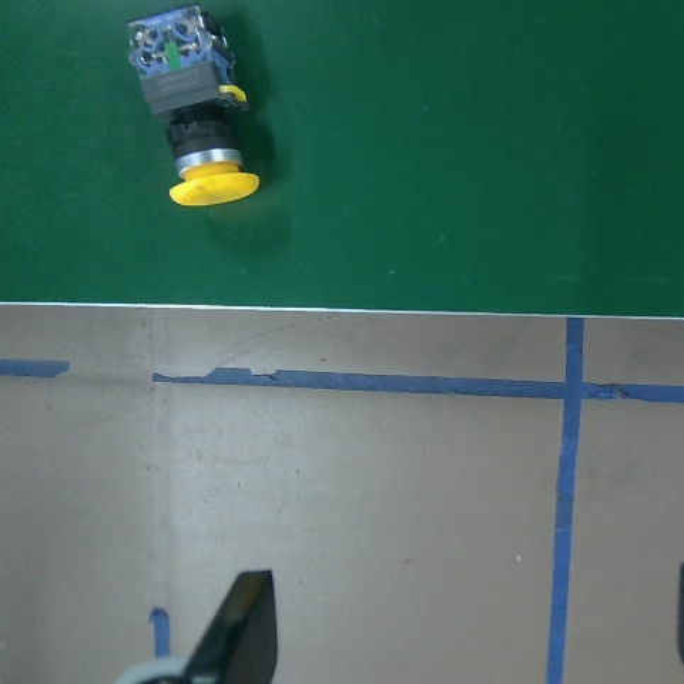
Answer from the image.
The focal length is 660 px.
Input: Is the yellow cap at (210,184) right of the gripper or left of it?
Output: left
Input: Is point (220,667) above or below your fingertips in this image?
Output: below
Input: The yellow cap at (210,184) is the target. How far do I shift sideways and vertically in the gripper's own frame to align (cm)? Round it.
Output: 11 centimetres to the left, then 11 centimetres up
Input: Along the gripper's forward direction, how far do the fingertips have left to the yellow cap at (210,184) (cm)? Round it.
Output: 14 centimetres
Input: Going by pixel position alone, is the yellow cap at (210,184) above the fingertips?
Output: yes
